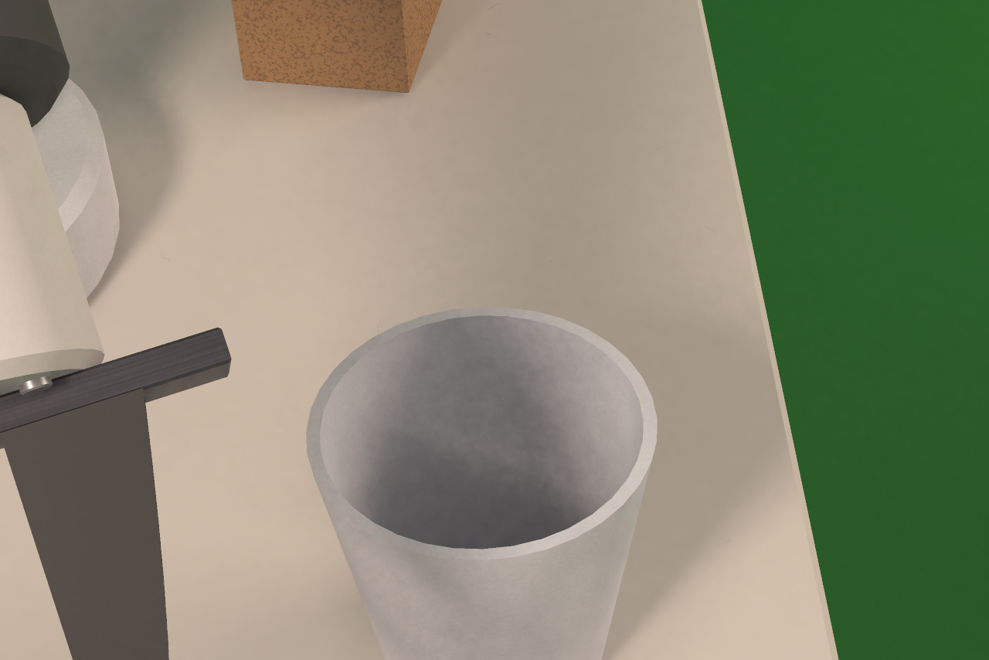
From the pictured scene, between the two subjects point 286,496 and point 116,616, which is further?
point 286,496

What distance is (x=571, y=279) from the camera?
1.865 ft

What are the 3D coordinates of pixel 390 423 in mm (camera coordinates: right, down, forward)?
(-24, 22, 453)

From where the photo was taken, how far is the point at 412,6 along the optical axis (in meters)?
0.630

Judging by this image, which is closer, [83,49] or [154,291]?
[154,291]

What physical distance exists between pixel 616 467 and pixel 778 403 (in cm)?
9.9

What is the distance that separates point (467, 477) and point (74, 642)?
0.186 m

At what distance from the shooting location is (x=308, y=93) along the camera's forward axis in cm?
64.1

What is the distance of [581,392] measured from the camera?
1.471ft

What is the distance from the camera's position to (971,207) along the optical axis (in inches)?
61.16

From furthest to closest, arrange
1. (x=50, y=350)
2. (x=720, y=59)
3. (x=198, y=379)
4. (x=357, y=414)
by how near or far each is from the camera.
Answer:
1. (x=720, y=59)
2. (x=357, y=414)
3. (x=198, y=379)
4. (x=50, y=350)

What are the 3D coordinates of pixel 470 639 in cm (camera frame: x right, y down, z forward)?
(-0.5, 6.7, 42.0)

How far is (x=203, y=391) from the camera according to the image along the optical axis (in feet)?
1.772

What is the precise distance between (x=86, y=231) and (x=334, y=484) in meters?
0.165

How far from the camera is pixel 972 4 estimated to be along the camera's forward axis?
176.3 centimetres

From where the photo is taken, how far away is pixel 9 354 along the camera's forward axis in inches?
11.24

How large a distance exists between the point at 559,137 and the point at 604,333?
92 millimetres

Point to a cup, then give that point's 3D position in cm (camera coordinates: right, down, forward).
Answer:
(484,475), at (-0.2, 3.6, 47.3)
